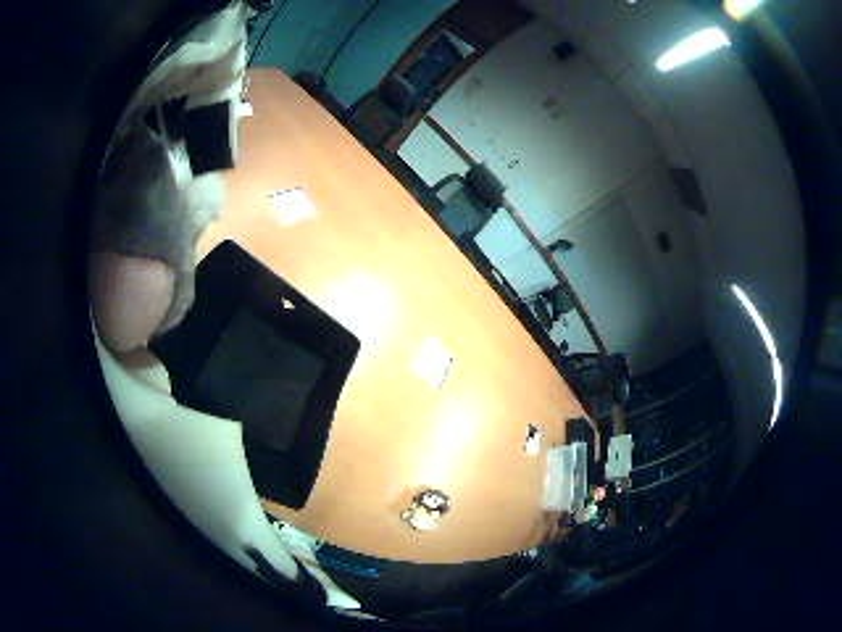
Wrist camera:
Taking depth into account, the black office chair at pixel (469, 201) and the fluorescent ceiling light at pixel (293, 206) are 43.2 inches apart.
